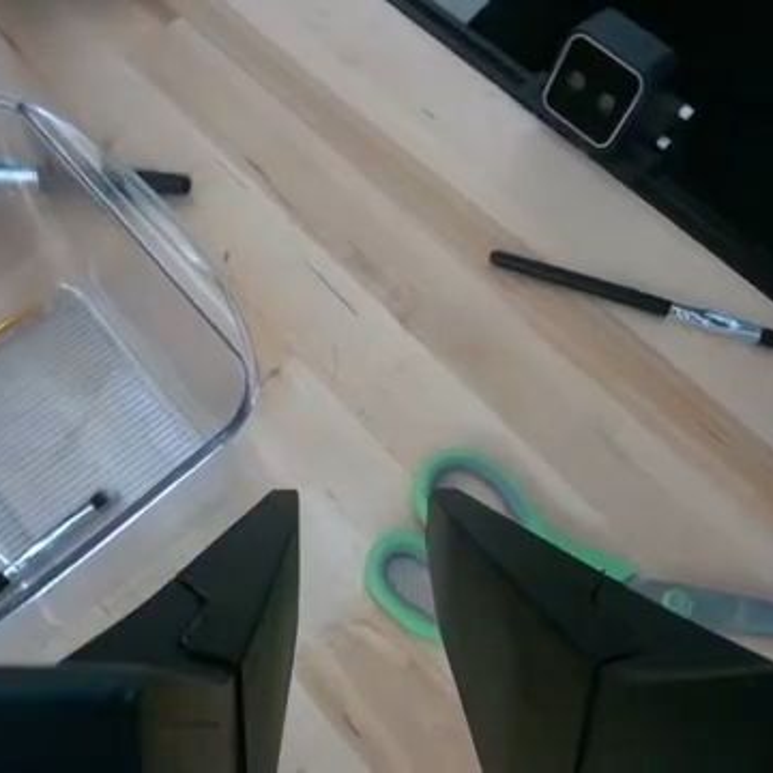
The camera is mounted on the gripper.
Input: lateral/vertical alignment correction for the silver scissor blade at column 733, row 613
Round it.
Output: Right 6 inches, down 4 inches
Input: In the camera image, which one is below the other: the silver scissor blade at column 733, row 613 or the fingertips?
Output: The silver scissor blade at column 733, row 613
